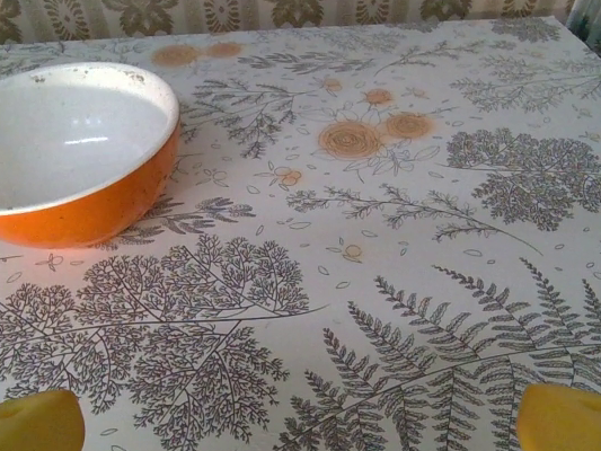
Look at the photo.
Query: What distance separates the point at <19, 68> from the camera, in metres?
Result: The camera is 0.357 metres from the point at <19, 68>.
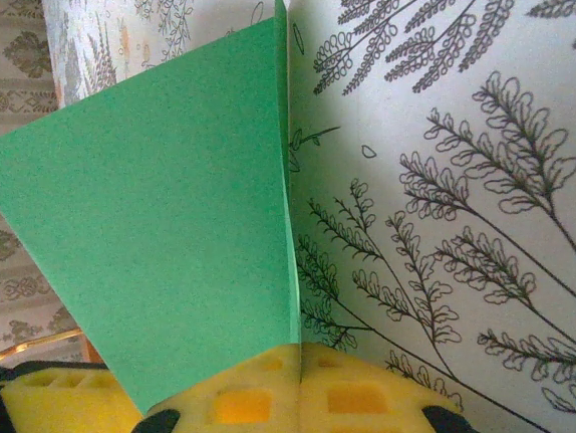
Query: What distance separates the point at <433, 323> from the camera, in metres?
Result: The camera is 0.075 metres from the point at <433, 323>.
